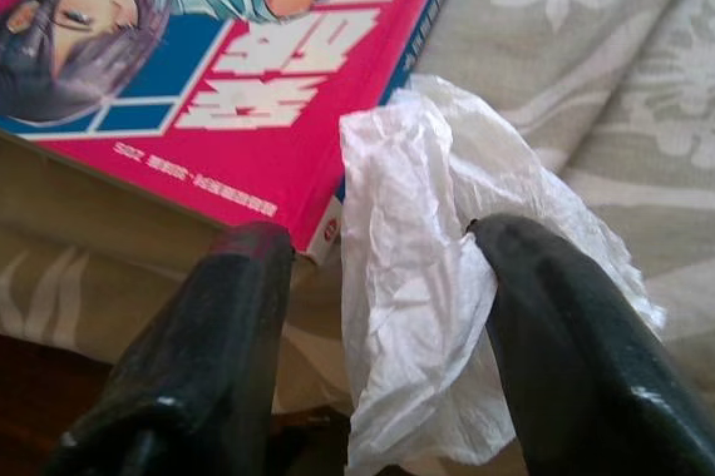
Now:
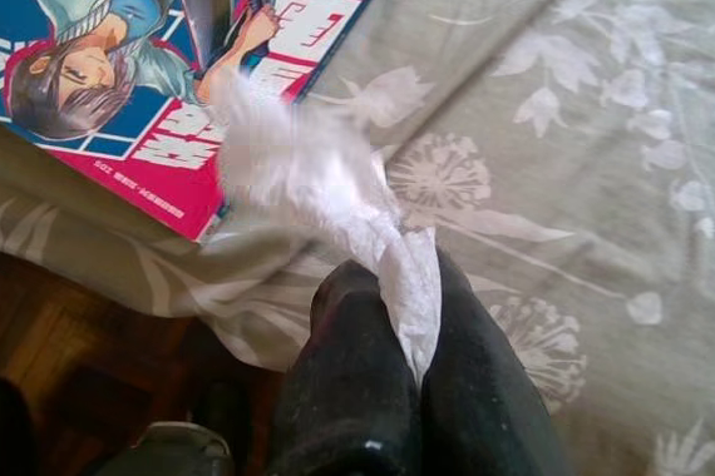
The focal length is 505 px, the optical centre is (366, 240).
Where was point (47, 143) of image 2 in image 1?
[38, 131]
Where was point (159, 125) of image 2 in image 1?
[216, 67]
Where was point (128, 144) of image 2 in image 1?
[167, 107]
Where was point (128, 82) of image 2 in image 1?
[159, 12]
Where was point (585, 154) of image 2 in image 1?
out of view
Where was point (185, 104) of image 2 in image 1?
[254, 26]
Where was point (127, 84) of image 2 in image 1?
[157, 16]
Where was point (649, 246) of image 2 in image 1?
out of view
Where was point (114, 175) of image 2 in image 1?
[149, 163]
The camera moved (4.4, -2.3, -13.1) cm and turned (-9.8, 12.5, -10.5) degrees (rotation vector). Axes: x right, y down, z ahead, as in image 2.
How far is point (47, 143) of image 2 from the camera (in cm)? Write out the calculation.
Same point in image 1: (38, 131)
Lens distortion: small
Corrected for the turn = (38, 131) rotated by (9.8, -12.5, 10.5) degrees = (-138, -84)
Parallax in y = -84 - 143 = -227 px
Pixels from centre = -84 - 240 = -324 px
Depth = (focal length * move down - pixels from centre * move ahead) / parallax = (505 * (-2.3) - (-324) * (-13.1)) / (-227) = (-1161.5 - 4244.4) / (-227) = -5405.9 / (-227) = 23.8 cm
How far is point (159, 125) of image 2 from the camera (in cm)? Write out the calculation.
Same point in image 1: (216, 67)
Lens distortion: small
Corrected for the turn = (216, 67) rotated by (9.8, -12.5, 10.5) degrees = (117, -100)
Parallax in y = -100 - 125 = -225 px
Pixels from centre = -100 - 240 = -340 px
Depth = (focal length * move down - pixels from centre * move ahead) / parallax = (505 * (-2.3) - (-340) * (-13.1)) / (-225) = (-1161.5 - 4454) / (-225) = -5615.5 / (-225) = 25.0 cm
